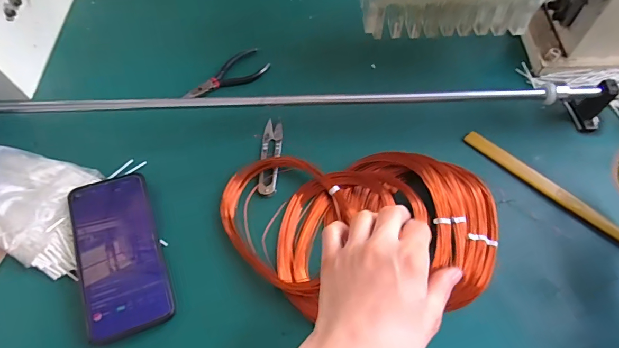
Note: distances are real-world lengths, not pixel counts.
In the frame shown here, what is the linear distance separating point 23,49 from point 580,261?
694 mm

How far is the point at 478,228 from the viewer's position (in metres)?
0.375

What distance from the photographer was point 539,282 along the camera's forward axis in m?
0.380

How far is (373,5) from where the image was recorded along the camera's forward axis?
0.401 meters

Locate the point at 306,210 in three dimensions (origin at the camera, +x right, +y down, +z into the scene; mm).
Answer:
(-3, 39, 404)

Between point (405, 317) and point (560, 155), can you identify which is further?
point (560, 155)

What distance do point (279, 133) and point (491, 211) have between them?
0.810 feet

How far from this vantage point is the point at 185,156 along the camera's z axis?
444 mm

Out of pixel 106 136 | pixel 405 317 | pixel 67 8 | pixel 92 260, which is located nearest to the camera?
pixel 405 317

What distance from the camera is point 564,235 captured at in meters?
0.386

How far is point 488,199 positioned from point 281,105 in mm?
260

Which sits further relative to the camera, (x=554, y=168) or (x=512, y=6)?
(x=554, y=168)

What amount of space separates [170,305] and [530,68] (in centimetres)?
51.0

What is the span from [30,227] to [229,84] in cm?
26.7

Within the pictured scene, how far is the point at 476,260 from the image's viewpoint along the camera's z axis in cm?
36.5

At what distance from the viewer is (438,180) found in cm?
39.1

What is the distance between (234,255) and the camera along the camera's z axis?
39.2 centimetres

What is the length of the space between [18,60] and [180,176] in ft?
0.888

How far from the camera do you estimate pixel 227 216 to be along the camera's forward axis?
1.293ft

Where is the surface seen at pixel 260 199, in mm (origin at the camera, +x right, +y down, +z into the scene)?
(-54, 27, 416)

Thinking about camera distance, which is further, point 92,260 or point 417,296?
point 92,260

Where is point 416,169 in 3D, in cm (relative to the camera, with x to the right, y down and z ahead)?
(11.1, -0.5, 39.6)

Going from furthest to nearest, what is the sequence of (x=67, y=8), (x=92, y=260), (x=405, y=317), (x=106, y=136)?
(x=67, y=8) > (x=106, y=136) > (x=92, y=260) > (x=405, y=317)
